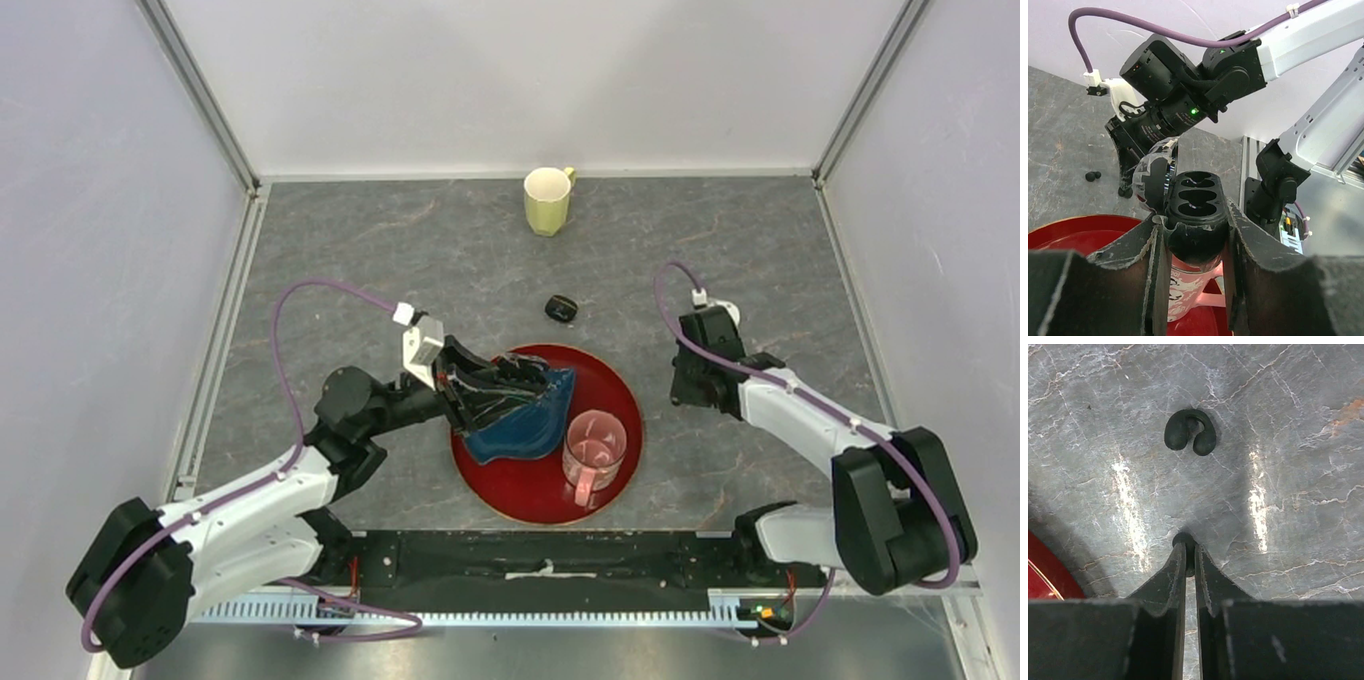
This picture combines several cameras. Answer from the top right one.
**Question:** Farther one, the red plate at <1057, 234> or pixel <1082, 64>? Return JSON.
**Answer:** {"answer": "pixel <1082, 64>"}

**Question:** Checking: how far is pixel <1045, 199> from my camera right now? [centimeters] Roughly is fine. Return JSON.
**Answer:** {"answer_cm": 42}

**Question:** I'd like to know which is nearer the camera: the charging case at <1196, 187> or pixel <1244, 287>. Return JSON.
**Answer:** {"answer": "pixel <1244, 287>"}

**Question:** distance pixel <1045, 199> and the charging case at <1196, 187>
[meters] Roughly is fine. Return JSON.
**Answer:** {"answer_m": 0.38}

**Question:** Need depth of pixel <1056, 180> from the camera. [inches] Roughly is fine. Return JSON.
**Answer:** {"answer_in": 18}

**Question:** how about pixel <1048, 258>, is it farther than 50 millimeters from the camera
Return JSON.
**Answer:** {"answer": false}

